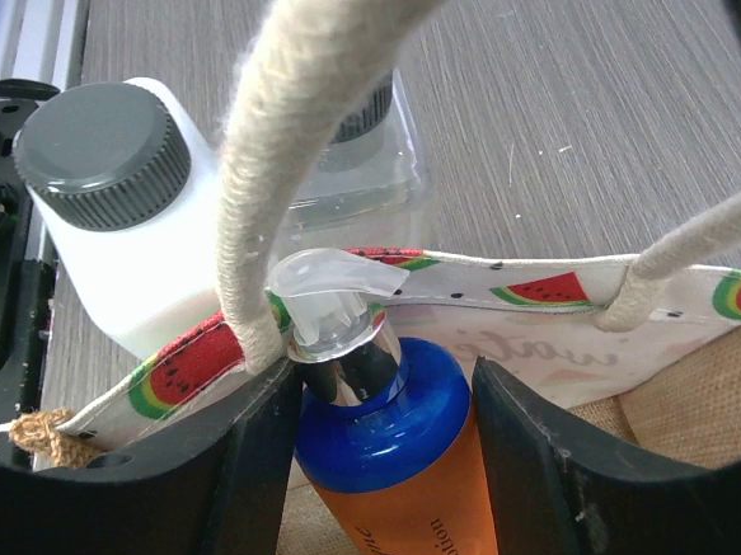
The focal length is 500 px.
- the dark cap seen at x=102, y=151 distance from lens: 11 centimeters
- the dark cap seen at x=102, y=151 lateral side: left
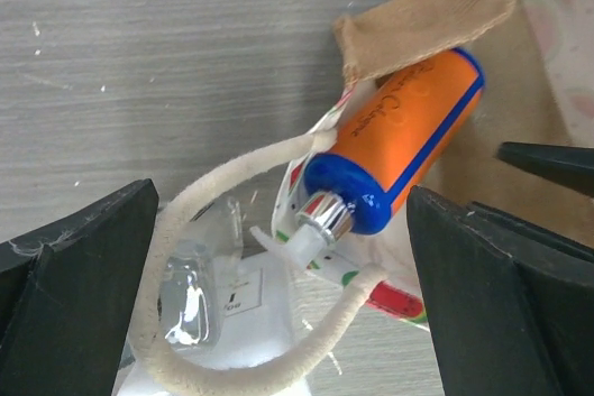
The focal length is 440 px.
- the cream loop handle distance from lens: 13 centimeters
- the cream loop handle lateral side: left
